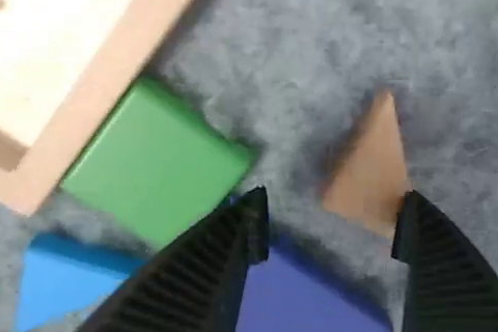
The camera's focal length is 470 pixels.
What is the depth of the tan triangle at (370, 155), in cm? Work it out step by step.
True size ≈ 1.7 cm
Endpoints: (346, 144), (406, 173)
Apparent size = √((406 − 346)² + (173 − 144)²) = 67 px
Distance = focal length × true size / apparent size = 470 × 1.7 / 67 = 11.9 cm
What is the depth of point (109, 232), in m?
0.14
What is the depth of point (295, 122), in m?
0.12
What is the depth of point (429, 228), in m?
0.11
